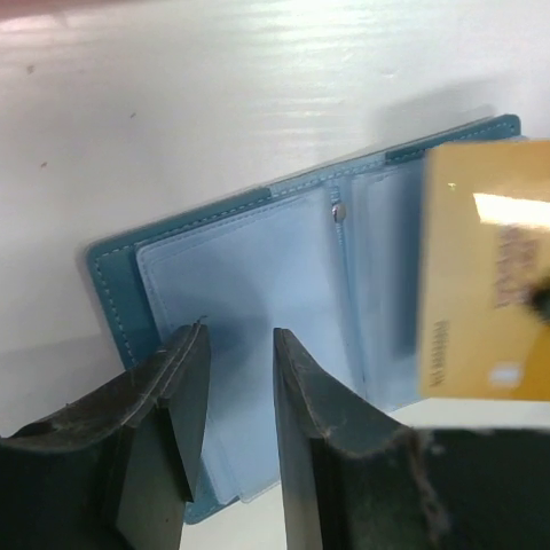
the gold card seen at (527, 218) separation from fingertips = 9.0 cm.
